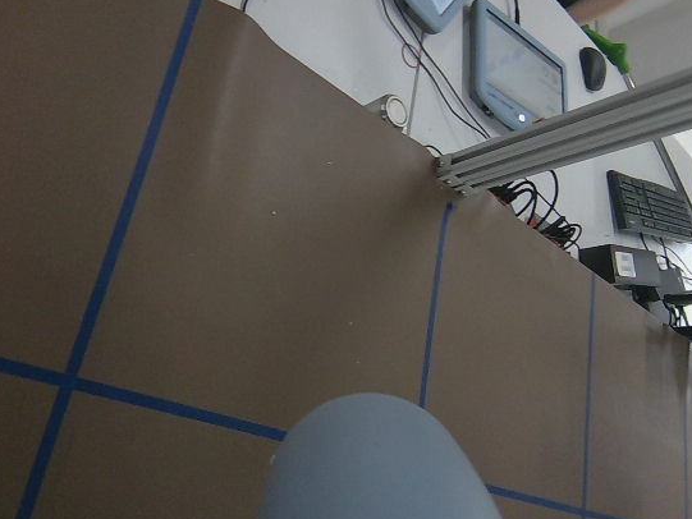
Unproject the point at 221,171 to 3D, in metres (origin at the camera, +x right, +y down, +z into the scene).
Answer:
(-0.121, -0.086, 0.580)

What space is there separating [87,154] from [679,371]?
1.230 metres

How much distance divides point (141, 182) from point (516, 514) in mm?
651

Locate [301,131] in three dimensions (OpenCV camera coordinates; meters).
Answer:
(-0.049, -0.142, 0.655)

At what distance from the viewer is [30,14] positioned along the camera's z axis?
18.94 inches

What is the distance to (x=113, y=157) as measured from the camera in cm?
51.0

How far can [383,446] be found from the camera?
155 mm

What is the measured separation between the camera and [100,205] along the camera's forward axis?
496 mm

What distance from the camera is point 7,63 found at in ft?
1.521

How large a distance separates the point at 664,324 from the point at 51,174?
1.193m

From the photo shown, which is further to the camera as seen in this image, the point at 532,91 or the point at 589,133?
the point at 532,91

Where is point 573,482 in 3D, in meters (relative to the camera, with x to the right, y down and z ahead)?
(0.350, 0.343, 0.913)

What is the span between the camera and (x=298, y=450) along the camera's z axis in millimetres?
165

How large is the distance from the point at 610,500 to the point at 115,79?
96.1cm

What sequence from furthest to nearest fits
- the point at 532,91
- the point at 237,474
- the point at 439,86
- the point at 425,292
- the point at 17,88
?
the point at 532,91, the point at 439,86, the point at 425,292, the point at 237,474, the point at 17,88

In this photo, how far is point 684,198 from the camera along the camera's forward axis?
67.81 inches

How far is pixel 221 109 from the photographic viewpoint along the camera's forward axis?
1.939 ft

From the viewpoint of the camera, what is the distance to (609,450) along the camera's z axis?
3.278 feet

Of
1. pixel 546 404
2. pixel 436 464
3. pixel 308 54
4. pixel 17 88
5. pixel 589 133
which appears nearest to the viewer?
pixel 436 464

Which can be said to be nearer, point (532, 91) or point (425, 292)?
point (425, 292)

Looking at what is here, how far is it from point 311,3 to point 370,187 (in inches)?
12.63

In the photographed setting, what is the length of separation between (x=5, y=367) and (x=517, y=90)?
1.026 metres

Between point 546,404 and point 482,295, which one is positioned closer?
point 482,295
